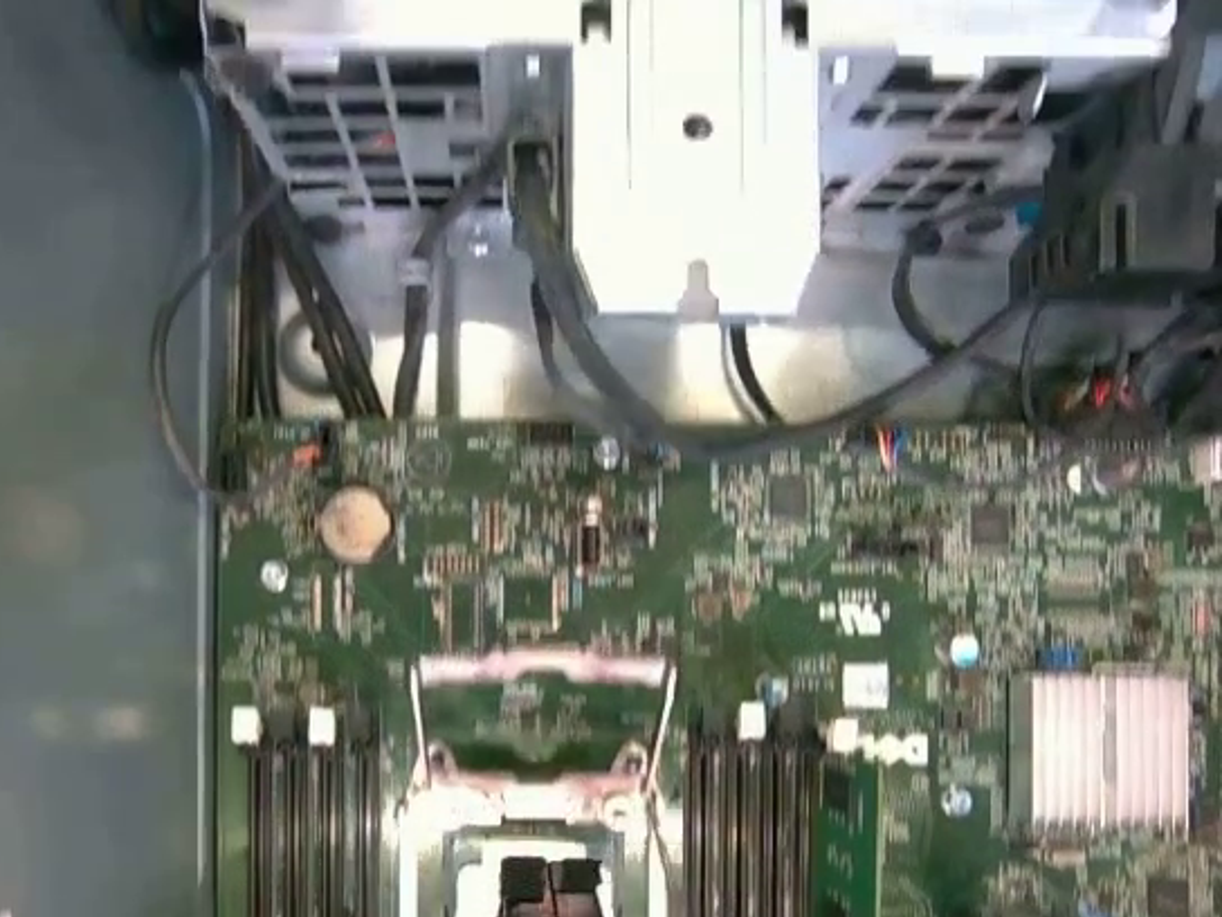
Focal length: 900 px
(1) gripper aperture needed for the silver heatsink?
a. 5.0 cm
b. 2.5 cm
Solution: a
(2) Please give distance of the green motherboard near [890, 675] from the silver heatsink near [1099, 742].
a. 12.2 cm
b. 5.8 cm
Solution: b
(3) Please report the distance between the lens and the silver heatsink.
a. 44.9 cm
b. 24.4 cm
Solution: b
(4) How far into the scene is the green motherboard, counting from the camera?
a. 25.3 cm
b. 37.7 cm
Solution: a
